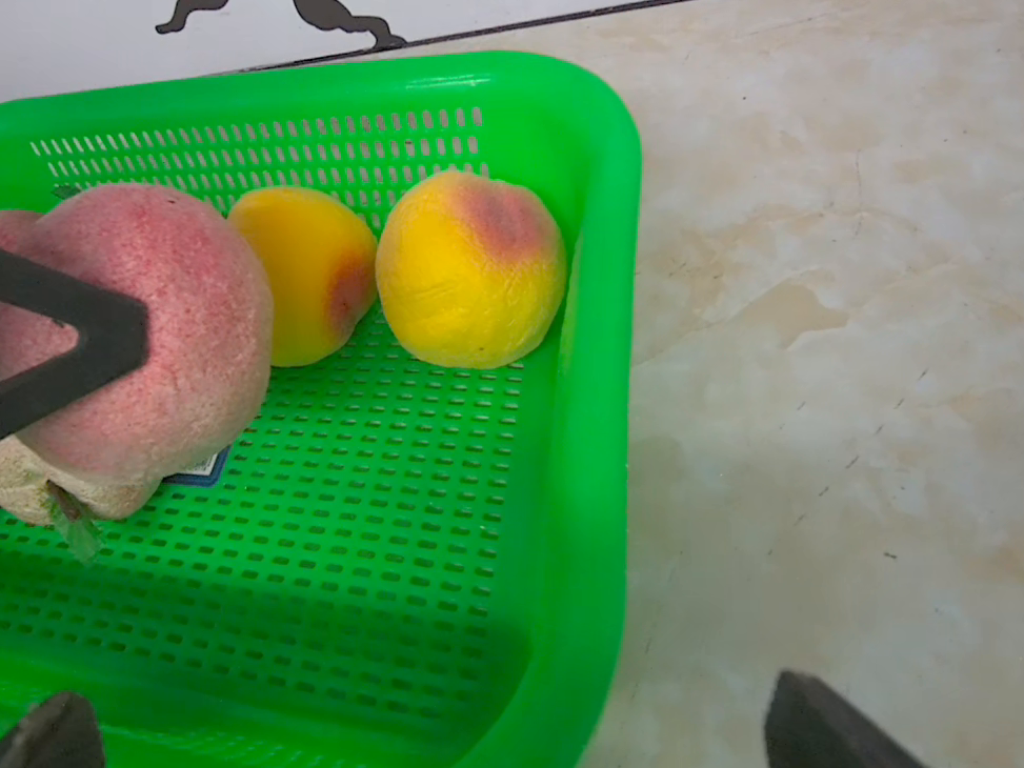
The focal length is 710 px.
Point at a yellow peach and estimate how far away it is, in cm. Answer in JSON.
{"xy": [310, 242], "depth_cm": 30.4}
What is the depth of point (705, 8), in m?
0.442
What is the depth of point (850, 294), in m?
0.302
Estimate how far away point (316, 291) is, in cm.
30.2
